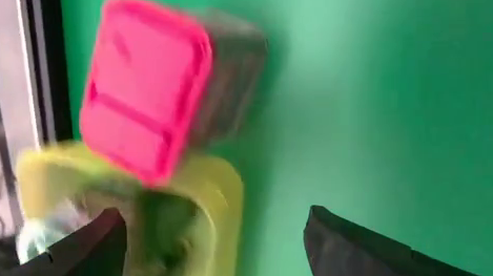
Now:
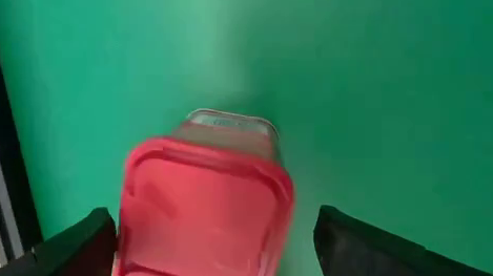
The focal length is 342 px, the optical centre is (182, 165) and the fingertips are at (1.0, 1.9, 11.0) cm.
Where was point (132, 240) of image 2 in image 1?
[100, 74]
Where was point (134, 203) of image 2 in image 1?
[105, 46]
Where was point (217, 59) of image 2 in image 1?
out of view
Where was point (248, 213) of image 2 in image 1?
[176, 66]
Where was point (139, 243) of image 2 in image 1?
[103, 78]
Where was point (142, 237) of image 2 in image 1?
[106, 74]
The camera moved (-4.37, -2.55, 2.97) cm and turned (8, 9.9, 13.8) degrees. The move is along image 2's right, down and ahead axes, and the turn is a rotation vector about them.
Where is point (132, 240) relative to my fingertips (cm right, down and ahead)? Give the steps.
Same point in image 1: (100, 74)
Lens distortion: small
With the camera's turn undone = (100, 74) rotated by (-8, -9.9, -13.8) degrees = (23, 149)
Disparity in x = 23 - 132 = -109 px
Pixels from centre = 23 - 182 = -159 px
Depth = (focal length * move right - pixels from centre * move ahead) / disparity = (342 * (-4.37) - (-159) * 2.97) / (-109) = (-1494.54 - (-472.23)) / (-109) = -1022.31 / (-109) = 9.4 cm
Right of the camera = (x - centre x) * depth / focal length = (132 - 182) * 9.4 / 342 = -1.4 cm
Down from the camera = (y - centre y) * depth / focal length = (240 - 165) * 9.4 / 342 = 2.1 cm
From the fingertips = (right, down, depth) - fingertips = (-1.4, 2.1, 9.4) - (1.0, 1.9, 11.0) = (-2.4, 0.2, -1.6) cm
Between the fingers? maybe
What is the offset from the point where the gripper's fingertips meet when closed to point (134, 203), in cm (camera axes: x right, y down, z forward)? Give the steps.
Same point in image 1: (105, 46)
Lens distortion: small
With the camera's turn undone = (105, 46) rotated by (-8, -9.9, -13.8) degrees = (22, 121)
Disparity in x = 22 - 134 = -112 px
Pixels from centre = 22 - 182 = -160 px
Depth = (focal length * move right - pixels from centre * move ahead) / disparity = (342 * (-4.37) - (-160) * 2.97) / (-112) = (-1494.54 - (-475.2)) / (-112) = -1019.34 / (-112) = 9.1 cm
Right of the camera = (x - centre x) * depth / focal length = (134 - 182) * 9.1 / 342 = -1.3 cm
Down from the camera = (y - centre y) * depth / focal length = (203 - 165) * 9.1 / 342 = 1.0 cm
From the fingertips = (right, down, depth) - fingertips = (-1.3, 1.0, 9.1) - (1.0, 1.9, 11.0) = (-2.3, -0.9, -1.9) cm
Between the fingers? maybe
